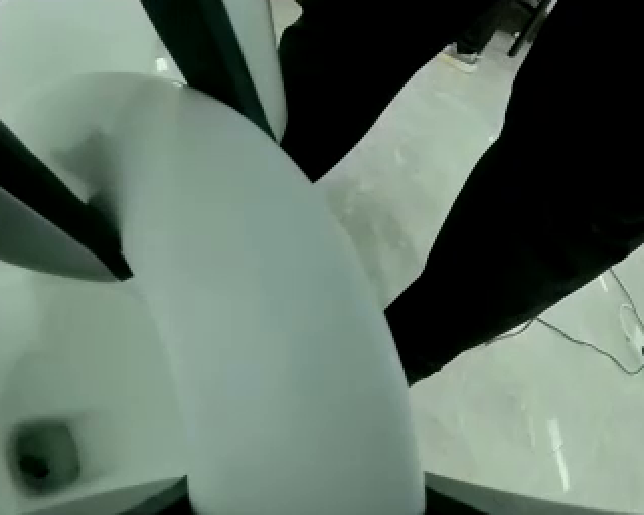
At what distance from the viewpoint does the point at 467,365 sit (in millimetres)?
633

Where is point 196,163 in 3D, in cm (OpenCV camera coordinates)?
(-3.6, -2.9, 8.7)

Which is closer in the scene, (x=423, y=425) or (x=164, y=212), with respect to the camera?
(x=164, y=212)

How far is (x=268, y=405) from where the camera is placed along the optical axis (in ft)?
0.20

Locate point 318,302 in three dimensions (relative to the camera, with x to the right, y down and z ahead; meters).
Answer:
(-0.001, 0.011, 0.073)

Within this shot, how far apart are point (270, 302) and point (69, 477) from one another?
1.445ft

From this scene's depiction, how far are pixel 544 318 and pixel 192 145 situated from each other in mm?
958

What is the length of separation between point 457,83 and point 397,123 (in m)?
0.53

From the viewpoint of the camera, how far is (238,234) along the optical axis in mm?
80

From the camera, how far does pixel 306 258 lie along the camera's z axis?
7.8 cm

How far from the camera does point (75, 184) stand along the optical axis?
83 mm

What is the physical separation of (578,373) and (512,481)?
0.40 metres

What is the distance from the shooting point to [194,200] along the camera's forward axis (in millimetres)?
77

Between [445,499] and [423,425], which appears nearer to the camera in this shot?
[445,499]

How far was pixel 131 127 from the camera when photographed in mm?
85

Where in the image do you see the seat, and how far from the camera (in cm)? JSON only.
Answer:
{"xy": [272, 342], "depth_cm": 6.8}

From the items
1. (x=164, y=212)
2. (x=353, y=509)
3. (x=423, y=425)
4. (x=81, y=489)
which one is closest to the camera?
(x=353, y=509)

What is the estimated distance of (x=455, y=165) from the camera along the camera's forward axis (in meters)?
0.91
